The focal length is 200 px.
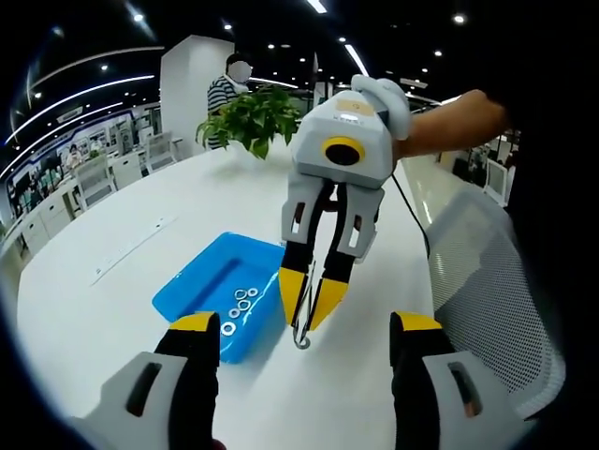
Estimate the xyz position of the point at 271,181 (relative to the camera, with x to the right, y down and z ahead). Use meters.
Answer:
(-0.107, -0.149, 0.643)

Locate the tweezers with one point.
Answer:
[299, 323]

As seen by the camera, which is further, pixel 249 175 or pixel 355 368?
pixel 249 175

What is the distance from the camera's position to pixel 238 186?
0.607 metres

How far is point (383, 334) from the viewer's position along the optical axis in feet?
0.692

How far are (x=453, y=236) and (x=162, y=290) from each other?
1.695 ft

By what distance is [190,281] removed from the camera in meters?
0.232

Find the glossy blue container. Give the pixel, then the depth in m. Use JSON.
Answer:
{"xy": [211, 282], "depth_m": 0.268}

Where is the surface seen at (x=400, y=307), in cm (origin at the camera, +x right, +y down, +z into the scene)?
(13.9, 11.7, 24.6)

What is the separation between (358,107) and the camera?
0.107 meters

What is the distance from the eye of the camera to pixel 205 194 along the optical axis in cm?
55.0

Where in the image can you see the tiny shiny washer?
(301, 342)

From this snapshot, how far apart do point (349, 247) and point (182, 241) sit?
35.2 cm

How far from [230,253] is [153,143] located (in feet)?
8.871

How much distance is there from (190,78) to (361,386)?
3545 mm

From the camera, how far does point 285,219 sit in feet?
0.536

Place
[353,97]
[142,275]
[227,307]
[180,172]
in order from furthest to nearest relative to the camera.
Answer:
1. [180,172]
2. [142,275]
3. [227,307]
4. [353,97]

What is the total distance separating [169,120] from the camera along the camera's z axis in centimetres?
233.1

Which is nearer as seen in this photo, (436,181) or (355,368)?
(355,368)

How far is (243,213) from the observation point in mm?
456
